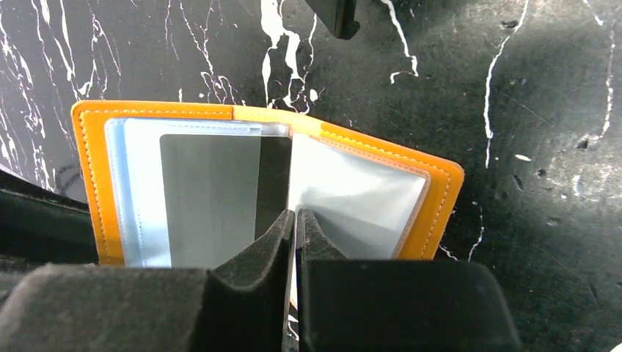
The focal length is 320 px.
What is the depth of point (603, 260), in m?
0.096
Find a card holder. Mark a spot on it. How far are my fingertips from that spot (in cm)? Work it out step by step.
Where the fingertips would meet: at (294, 217), depth ≈ 14.9 cm
Card holder: at (378, 188), depth ≈ 11.2 cm
Ahead = object depth − fingertip depth = 11.2 − 14.9 = -3.7 cm
Right of the fingertips ≈ 3.2 cm
Down from the fingertips ≈ -1.4 cm
Straight-line distance = √(ahead² + right² + down²) = √((-3.7)² + 3.2² + (-1.4)²) = 5.1 cm
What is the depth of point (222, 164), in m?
0.131
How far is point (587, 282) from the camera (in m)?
0.100
